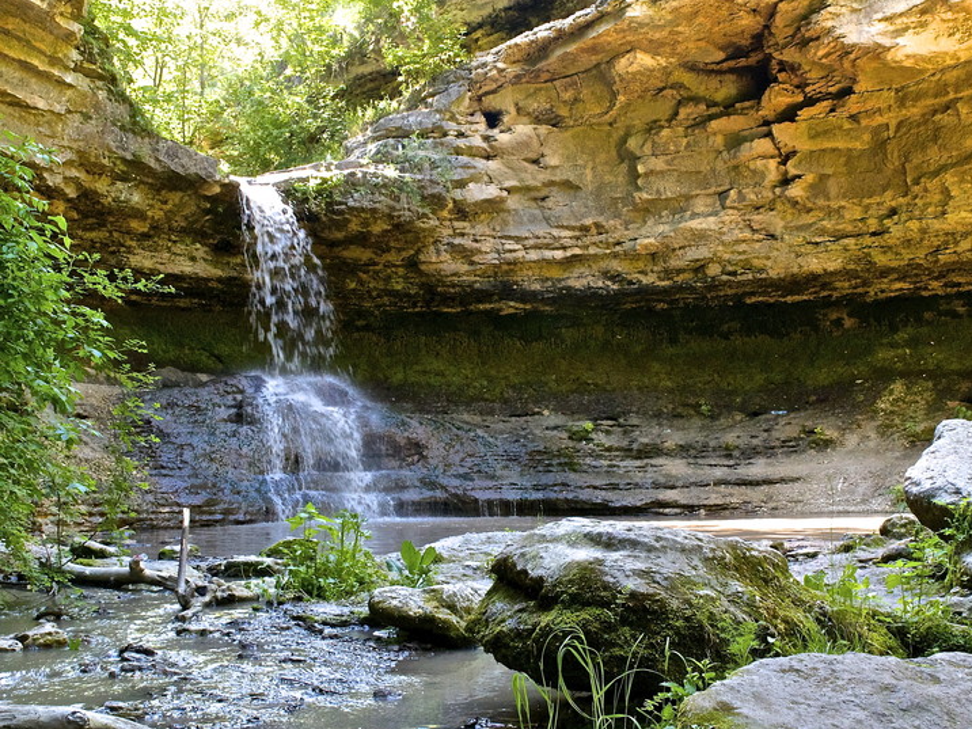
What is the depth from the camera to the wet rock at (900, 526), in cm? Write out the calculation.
Edge pixels: (878, 532), (919, 521)
Actual size parallel to the image plane ≈ 33.3 cm
Size in the image = √((919 - 878)² + (532 - 521)²) = 42 px
Focal length ≈ 800 px
Distance = focal length × actual size / size in the image = 800 × 33.3 / 42 = 634.3 cm
